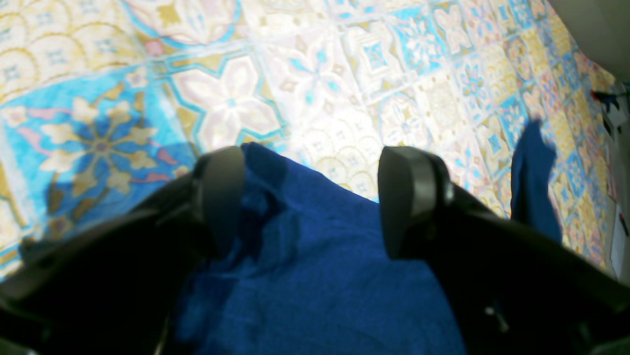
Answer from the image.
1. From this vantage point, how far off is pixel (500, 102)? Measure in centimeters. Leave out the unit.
42.7
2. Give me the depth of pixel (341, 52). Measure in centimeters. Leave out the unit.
27.5
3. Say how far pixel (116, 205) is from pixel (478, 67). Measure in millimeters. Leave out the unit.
478
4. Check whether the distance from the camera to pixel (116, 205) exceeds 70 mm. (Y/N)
Y
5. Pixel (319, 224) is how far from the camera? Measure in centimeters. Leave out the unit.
23.7
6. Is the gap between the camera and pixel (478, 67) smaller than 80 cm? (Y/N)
Y
